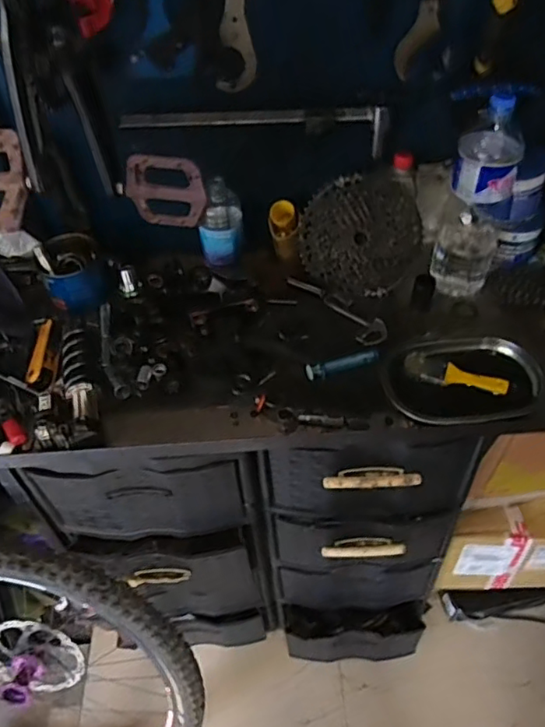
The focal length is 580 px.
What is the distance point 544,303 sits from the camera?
93.0 centimetres

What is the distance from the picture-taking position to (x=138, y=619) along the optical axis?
949mm

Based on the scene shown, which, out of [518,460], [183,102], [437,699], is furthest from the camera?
[437,699]

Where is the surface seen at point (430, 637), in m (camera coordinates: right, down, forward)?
(0.373, 0.644, 1.363)

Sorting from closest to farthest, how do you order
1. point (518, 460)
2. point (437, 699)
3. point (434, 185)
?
point (434, 185)
point (518, 460)
point (437, 699)

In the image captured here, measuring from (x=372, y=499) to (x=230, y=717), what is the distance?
0.699 metres

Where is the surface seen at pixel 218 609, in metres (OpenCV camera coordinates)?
(-0.117, 0.532, 1.252)

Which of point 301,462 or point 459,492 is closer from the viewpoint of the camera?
point 301,462

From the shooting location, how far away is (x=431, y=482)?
3.008ft

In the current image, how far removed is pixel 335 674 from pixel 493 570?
0.459 m

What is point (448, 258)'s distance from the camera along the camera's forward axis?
965mm

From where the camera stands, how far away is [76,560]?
36.72 inches

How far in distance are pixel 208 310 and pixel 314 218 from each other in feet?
0.747

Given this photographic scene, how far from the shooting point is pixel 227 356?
2.862 ft

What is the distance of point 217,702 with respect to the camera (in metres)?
1.293

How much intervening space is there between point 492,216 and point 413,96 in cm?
22.3

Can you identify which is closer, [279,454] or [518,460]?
[279,454]

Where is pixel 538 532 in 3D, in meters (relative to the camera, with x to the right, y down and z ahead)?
(0.509, 0.324, 1.108)

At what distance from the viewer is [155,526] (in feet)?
3.083

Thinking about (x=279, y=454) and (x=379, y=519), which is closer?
(x=279, y=454)

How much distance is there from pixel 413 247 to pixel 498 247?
0.141 m

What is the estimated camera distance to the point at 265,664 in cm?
133.7

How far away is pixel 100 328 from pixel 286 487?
0.386 metres
